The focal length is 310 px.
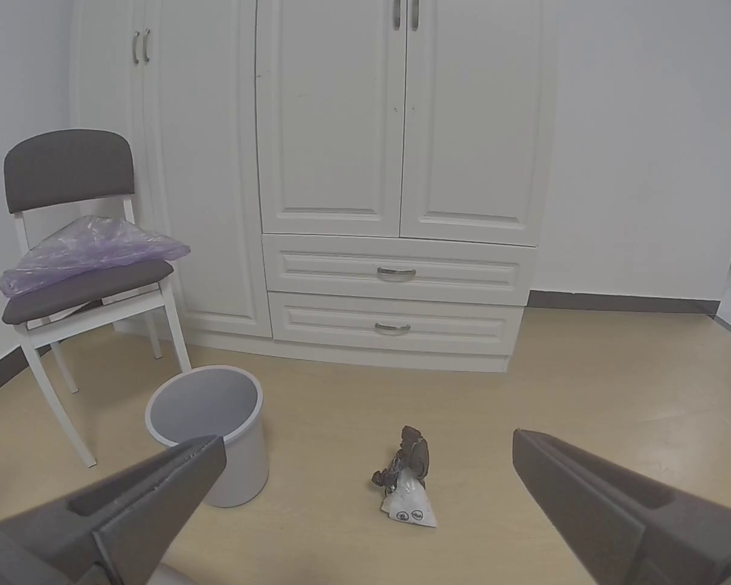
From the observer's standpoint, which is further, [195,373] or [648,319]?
[648,319]

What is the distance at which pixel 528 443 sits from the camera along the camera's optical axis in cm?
8.4

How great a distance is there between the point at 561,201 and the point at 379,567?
4.936 feet

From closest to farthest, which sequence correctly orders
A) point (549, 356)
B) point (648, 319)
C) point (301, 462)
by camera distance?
point (301, 462) → point (549, 356) → point (648, 319)

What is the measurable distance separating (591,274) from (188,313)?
1.829m

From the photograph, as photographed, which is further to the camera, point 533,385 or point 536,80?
point 533,385

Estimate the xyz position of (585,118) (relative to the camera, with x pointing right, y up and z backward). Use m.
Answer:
(0.977, 0.763, -1.098)

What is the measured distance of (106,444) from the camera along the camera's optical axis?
0.639m

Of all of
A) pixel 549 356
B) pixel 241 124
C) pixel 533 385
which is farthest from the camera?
pixel 549 356

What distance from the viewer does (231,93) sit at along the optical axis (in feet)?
2.384

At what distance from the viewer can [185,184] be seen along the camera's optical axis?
845mm

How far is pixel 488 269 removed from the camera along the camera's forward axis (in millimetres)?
851

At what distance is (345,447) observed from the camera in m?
0.736

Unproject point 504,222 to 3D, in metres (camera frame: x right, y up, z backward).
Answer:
(0.380, 0.189, -0.799)

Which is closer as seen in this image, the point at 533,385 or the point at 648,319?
the point at 533,385

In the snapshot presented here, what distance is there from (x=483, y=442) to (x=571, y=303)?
1.090m

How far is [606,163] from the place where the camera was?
3.803 ft

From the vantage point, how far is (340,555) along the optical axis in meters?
0.487

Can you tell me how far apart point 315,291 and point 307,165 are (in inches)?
14.43

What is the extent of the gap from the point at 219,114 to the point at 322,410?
0.883 meters

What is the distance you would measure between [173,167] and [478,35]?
931 millimetres

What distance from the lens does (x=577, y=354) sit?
1100mm

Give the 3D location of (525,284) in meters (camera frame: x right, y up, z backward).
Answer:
(0.466, 0.020, -0.856)
